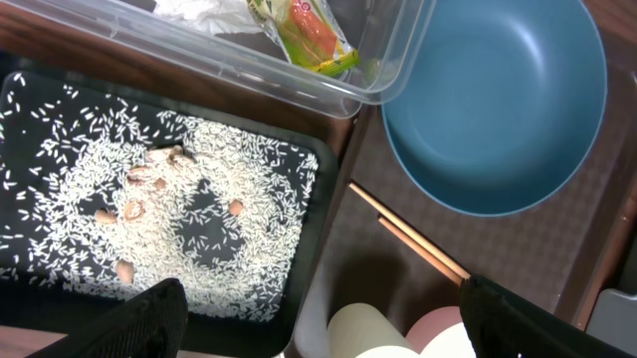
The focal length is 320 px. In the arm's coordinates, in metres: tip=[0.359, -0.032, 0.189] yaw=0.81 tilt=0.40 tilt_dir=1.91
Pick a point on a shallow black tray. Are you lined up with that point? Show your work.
Shallow black tray: pixel (36, 308)
Going straight down, the gripper lands at: (277, 194)
Error right in the picture ~ -0.190 m
Error up in the picture ~ -0.087 m
Picture right, in the arm's axes = (cos(yaw), sin(yaw)) = (cos(0.81), sin(0.81)) = (0.689, 0.724)
Picture up, in the arm's axes = (-sin(yaw), cos(yaw)) = (-0.724, 0.689)
Move = error right * picture right + error up * picture up = -0.190 * (0.689, 0.724) + (-0.087) * (-0.724, 0.689) = (-0.068, -0.198) m
Target = tip + move = (0.359, -0.032) + (-0.068, -0.198) = (0.291, -0.230) m
Length of the move = sqrt((-0.068)**2 + (-0.198)**2) = 0.209 m
Lined up (within 0.02 m)? 0.209 >= 0.02, so no
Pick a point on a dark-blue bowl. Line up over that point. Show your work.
Dark-blue bowl: pixel (494, 114)
Going straight down, the gripper lands at: (277, 194)
Error right in the picture ~ 0.208 m
Error up in the picture ~ 0.076 m
Picture right, in the arm's axes = (cos(yaw), sin(yaw)) = (cos(0.81), sin(0.81)) = (0.689, 0.724)
Picture up, in the arm's axes = (-sin(yaw), cos(yaw)) = (-0.724, 0.689)
Move = error right * picture right + error up * picture up = 0.208 * (0.689, 0.724) + 0.076 * (-0.724, 0.689) = (0.088, 0.203) m
Target = tip + move = (0.359, -0.032) + (0.088, 0.203) = (0.447, 0.171) m
Length of the move = sqrt(0.088**2 + 0.203**2) = 0.221 m
Lined up before the move (within 0.02 m)? 0.221 >= 0.02, so no
